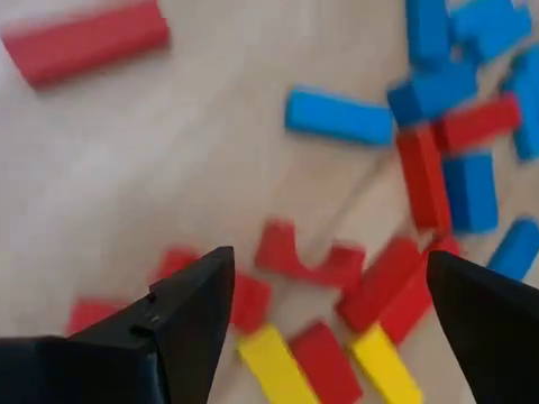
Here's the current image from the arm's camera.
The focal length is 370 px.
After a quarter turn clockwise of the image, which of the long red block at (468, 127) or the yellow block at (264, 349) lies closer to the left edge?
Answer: the yellow block
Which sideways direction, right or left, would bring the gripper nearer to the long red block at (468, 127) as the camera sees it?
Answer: right
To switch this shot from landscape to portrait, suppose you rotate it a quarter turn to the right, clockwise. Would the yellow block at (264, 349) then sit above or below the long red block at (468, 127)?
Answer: above
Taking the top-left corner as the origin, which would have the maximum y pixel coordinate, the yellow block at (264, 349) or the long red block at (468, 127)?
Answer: the yellow block
